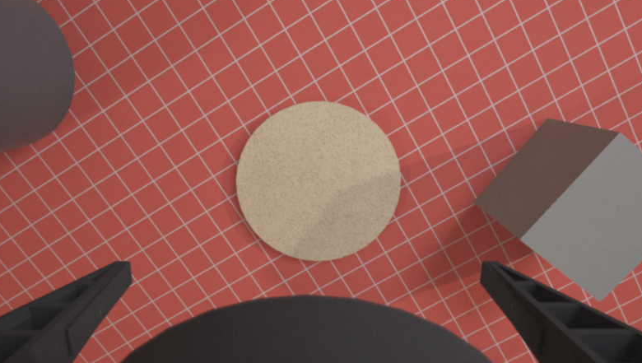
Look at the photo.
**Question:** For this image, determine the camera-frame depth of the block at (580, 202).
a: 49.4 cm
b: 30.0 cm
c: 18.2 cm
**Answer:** c

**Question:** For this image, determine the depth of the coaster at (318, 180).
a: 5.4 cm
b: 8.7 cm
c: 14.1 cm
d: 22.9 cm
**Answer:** d

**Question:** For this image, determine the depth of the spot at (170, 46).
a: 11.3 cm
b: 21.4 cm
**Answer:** b

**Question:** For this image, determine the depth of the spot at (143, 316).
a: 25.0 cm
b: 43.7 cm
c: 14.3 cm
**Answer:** a

